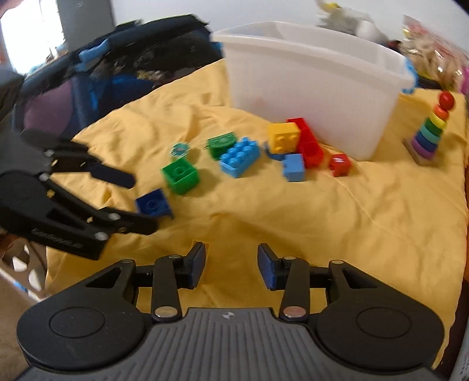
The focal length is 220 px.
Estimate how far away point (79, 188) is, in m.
0.235
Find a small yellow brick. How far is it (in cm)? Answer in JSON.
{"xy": [284, 135], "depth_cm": 22.3}
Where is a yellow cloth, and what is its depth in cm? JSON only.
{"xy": [394, 219], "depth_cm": 18.3}
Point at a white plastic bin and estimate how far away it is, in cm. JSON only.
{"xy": [339, 81], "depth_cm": 18.8}
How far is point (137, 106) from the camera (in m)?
0.357
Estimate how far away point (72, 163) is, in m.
0.153
